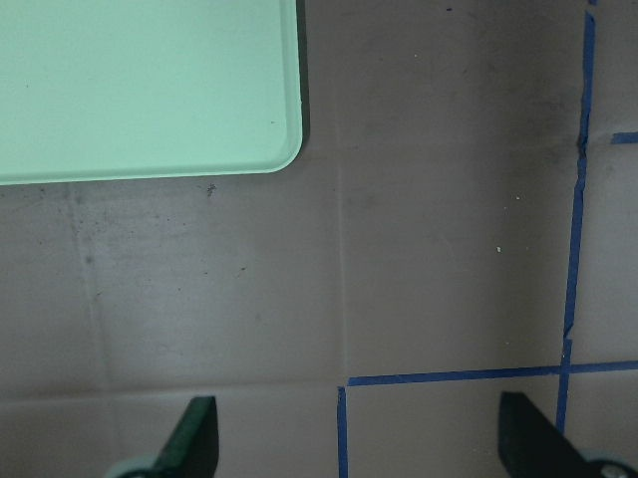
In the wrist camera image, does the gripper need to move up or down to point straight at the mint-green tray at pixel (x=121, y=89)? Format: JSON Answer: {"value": "up"}
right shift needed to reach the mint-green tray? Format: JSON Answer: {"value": false}
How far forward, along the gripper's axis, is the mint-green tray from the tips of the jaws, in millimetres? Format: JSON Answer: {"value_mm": 265}
